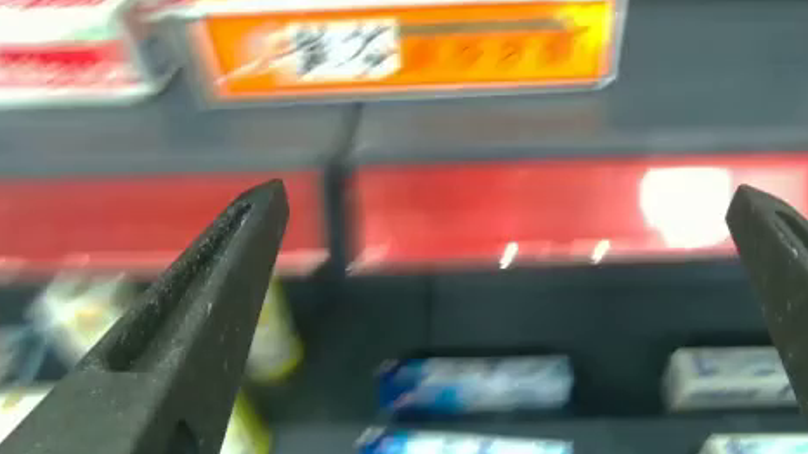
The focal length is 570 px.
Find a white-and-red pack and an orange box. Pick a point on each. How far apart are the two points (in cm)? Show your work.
White-and-red pack: at (9, 45), depth ≈ 26.1 cm
Orange box: at (515, 30), depth ≈ 24.9 cm
Difference in the image plane ≈ 23.4 cm
Depth difference = 26.1 - 24.9 = 1.2 cm
Distance = √(difference in the image plane² + depth difference²) = √(23.4² + 1.2²) = 23.4 cm
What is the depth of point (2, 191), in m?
0.24
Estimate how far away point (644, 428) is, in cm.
59.9
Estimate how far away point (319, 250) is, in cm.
25.2
